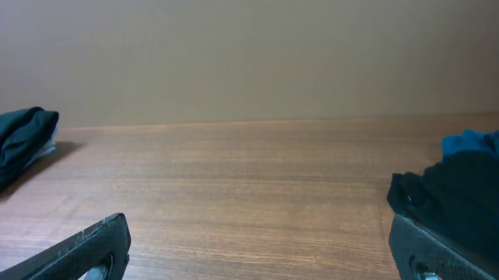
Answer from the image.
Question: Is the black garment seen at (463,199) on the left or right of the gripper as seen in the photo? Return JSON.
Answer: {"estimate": "right"}

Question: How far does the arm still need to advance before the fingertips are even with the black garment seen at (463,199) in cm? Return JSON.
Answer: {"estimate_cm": 18.1}

